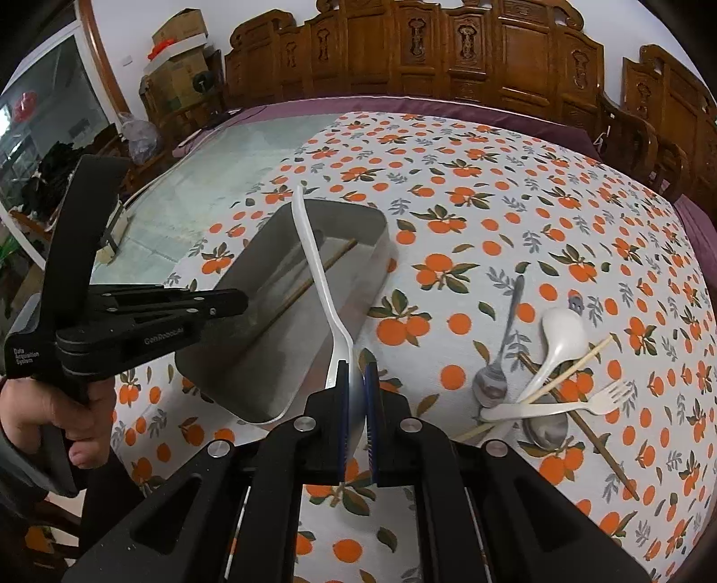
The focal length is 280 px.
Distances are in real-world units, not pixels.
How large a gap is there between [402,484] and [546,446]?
17.1 centimetres

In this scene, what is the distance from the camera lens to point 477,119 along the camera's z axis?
0.732 meters

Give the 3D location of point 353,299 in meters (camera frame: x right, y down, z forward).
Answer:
(-0.003, -0.002, 0.207)

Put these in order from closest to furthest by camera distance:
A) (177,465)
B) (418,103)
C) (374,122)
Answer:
(177,465), (374,122), (418,103)

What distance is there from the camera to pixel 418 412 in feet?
0.632

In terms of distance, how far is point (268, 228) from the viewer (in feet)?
0.873

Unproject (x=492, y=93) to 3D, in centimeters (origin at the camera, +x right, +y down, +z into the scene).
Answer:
(55.4, -85.1, 78.2)

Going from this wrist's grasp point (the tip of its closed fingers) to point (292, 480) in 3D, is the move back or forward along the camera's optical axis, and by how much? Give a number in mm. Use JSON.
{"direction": "back", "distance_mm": 72}

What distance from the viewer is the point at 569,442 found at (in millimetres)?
150

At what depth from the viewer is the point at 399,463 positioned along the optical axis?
0.222 feet

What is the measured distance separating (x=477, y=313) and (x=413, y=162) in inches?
10.87

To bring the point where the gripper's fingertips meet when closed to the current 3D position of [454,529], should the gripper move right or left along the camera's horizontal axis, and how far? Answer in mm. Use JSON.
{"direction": "right", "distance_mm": 19}

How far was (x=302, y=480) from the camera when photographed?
2.56 inches

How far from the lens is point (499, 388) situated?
189 mm

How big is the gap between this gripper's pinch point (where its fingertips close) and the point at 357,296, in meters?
0.092

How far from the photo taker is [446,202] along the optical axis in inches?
12.55

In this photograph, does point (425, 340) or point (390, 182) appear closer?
point (425, 340)

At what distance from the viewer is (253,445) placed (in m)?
0.070

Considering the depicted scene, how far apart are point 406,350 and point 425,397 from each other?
0.139 ft

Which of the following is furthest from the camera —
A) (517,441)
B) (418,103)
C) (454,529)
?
(418,103)

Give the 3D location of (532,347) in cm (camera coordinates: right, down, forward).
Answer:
(15.1, 3.9, 20.2)

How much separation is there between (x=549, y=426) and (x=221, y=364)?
0.944 ft

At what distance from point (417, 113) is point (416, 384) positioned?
3.163ft

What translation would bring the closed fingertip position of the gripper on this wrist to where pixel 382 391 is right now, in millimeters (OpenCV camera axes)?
(8, -3, -29)

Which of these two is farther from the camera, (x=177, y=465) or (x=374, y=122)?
(x=374, y=122)

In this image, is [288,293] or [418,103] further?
[418,103]

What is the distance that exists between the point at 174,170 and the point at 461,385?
2.918 feet
